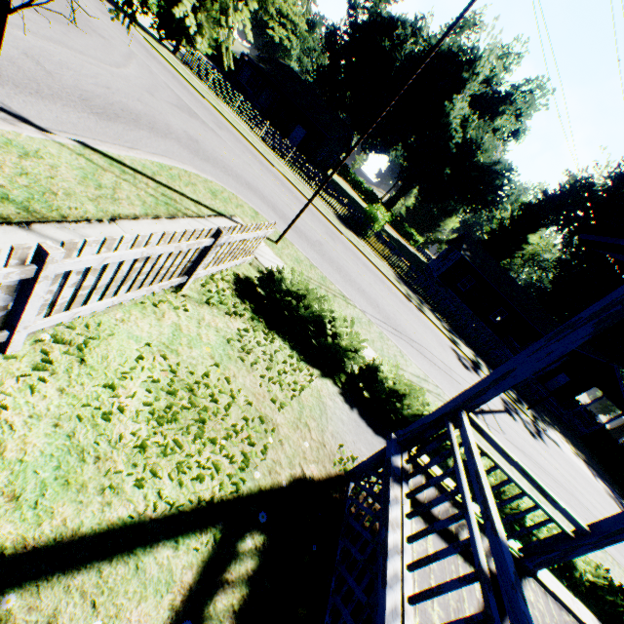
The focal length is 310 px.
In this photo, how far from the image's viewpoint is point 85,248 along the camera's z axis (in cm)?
272

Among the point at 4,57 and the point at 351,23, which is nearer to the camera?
the point at 4,57

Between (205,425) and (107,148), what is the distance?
20.5 ft

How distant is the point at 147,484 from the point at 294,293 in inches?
168

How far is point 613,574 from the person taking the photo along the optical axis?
9797 millimetres

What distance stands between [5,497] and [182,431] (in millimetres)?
1424

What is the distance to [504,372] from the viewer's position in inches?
146

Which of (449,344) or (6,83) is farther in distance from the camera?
(449,344)

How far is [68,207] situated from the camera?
14.9ft

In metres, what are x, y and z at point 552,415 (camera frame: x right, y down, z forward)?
(22.06, 9.53, 28.64)

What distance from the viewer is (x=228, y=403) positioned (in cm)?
420

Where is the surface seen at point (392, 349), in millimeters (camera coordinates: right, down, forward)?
(2614, 1220, 10141)

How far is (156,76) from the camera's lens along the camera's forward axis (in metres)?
14.1

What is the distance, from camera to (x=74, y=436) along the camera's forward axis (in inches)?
110

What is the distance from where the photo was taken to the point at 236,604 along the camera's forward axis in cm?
276

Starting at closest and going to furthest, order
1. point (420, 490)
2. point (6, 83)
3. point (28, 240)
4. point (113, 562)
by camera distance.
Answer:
point (113, 562) → point (420, 490) → point (28, 240) → point (6, 83)

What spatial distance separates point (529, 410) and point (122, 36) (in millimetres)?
31483

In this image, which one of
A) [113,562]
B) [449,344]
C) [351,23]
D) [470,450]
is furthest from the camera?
[351,23]

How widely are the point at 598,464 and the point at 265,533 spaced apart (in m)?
36.3

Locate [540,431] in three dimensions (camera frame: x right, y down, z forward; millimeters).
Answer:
(13843, 7232, 18891)

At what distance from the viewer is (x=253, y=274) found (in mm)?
7305

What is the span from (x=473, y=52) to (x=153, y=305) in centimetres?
4016

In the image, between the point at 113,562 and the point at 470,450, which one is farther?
the point at 470,450
